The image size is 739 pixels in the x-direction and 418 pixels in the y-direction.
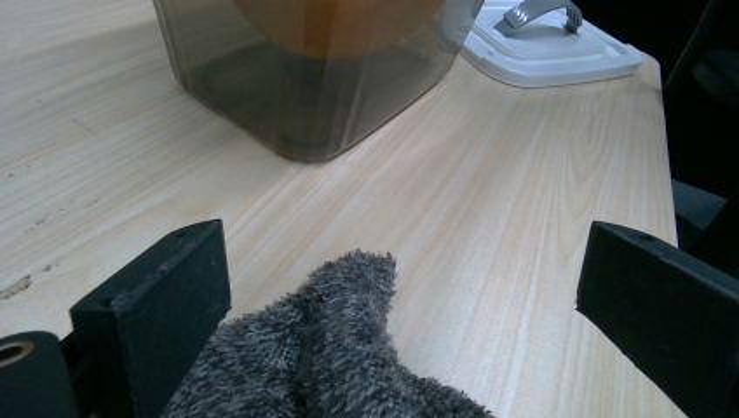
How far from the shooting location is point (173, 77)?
0.808ft

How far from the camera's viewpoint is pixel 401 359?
156 mm

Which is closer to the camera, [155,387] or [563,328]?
[155,387]

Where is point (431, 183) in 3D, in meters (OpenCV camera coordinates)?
(0.038, -0.016, 0.232)

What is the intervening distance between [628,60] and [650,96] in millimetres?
51

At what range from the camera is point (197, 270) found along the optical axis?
0.074 m

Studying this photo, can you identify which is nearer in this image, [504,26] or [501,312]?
[501,312]

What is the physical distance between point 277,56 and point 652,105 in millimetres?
392

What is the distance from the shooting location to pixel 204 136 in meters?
0.217

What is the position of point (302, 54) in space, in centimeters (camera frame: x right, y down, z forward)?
(-3.0, -6.9, 16.9)

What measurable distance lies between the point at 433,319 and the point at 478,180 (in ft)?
0.353

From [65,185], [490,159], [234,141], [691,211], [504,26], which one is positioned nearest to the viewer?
[65,185]

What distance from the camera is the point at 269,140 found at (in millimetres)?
218

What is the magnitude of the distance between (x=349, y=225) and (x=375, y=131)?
8.5 centimetres

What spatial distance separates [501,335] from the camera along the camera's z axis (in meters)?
0.173

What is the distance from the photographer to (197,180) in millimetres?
195

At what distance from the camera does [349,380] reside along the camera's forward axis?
103mm
